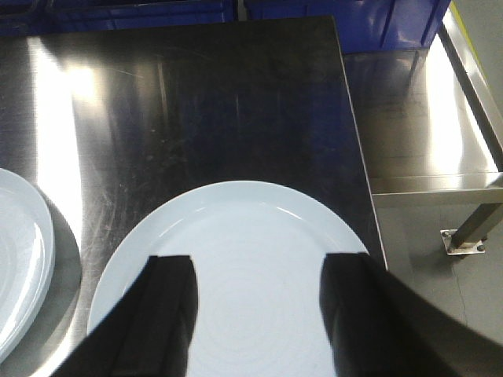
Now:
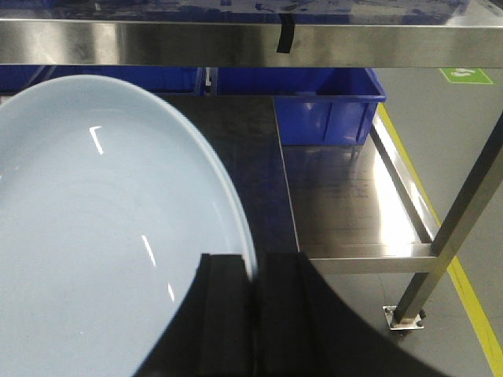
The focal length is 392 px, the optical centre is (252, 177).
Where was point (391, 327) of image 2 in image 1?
[448, 251]
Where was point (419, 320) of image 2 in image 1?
[480, 244]
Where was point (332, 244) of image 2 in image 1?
[391, 176]
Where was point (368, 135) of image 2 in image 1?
[436, 35]
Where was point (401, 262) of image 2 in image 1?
[467, 195]
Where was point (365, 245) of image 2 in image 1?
[428, 176]
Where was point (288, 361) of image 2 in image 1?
on the gripper
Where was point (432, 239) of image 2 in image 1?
out of view
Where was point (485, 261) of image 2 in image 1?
out of view
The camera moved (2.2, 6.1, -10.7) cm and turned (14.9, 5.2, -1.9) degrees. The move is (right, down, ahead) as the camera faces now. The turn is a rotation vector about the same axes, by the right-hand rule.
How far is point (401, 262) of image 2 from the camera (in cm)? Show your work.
Match in image 1: (467, 195)
Lens distortion: small
With the camera's turn undone = (467, 195) rotated by (-14.9, -5.2, 1.9) degrees = (429, 304)
Shift in y = 304 - 262 = 42 px
Pixels from centre = 304 - 177 = 127 px
Depth = (focal length * move down - pixels from centre * move ahead) / shift = (392 * 6.1 - 127 * (-10.7)) / 42 = (2391.2 - (-1358.9)) / 42 = 3750.1 / 42 = 89.3 cm
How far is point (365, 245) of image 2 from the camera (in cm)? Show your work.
Match in image 1: (428, 176)
Lens distortion: small
With the camera's turn undone = (428, 176) rotated by (-14.9, -5.2, 1.9) degrees = (390, 284)
Shift in y = 284 - 245 = 39 px
Pixels from centre = 284 - 177 = 107 px
Depth = (focal length * move down - pixels from centre * move ahead) / shift = (392 * 6.1 - 107 * (-10.7)) / 39 = (2391.2 - (-1144.9)) / 39 = 3536.1 / 39 = 90.7 cm
